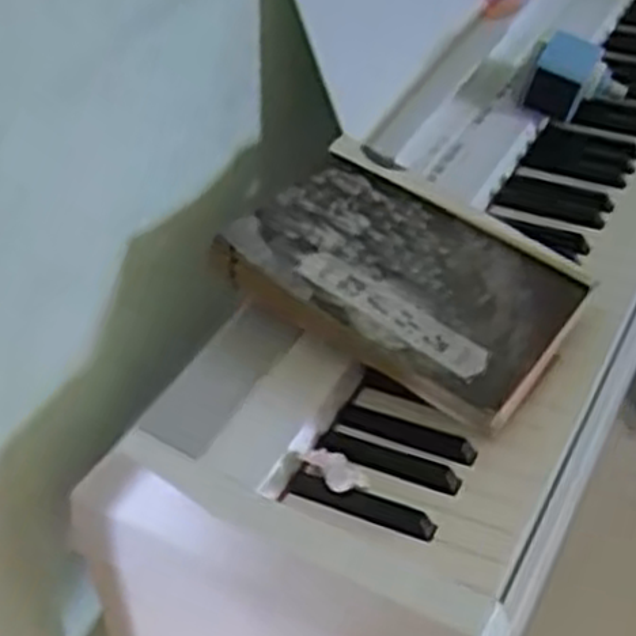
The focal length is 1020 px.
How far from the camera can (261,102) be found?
78.6 centimetres

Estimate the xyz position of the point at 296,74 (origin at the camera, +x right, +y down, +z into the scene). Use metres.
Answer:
(-0.015, -0.175, 0.759)

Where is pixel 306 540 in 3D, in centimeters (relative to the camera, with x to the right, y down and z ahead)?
(-0.7, 12.9, 58.8)

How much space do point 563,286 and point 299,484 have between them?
24.4cm

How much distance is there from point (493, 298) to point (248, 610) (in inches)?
10.33

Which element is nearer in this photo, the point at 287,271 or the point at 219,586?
the point at 219,586

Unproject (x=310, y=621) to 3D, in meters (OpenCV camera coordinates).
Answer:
(-0.005, 0.177, 0.587)

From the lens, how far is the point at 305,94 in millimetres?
770

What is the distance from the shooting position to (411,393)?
662 mm

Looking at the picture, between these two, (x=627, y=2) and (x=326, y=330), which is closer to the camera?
(x=326, y=330)

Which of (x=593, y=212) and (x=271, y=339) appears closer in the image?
(x=271, y=339)

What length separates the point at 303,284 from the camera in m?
0.683

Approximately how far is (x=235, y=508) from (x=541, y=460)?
19.7cm

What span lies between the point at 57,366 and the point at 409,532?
261 millimetres

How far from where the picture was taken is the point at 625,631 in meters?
1.362

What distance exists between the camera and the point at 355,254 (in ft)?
2.359

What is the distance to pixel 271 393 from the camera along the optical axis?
68.2 centimetres

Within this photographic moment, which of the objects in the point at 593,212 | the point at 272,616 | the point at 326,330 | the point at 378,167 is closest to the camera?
the point at 272,616

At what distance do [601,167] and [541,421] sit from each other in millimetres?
340

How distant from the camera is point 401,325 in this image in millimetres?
679

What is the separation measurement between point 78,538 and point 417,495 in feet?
0.712

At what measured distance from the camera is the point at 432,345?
0.669 metres

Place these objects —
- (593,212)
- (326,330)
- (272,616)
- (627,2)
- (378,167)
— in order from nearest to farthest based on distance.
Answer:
1. (272,616)
2. (326,330)
3. (378,167)
4. (593,212)
5. (627,2)
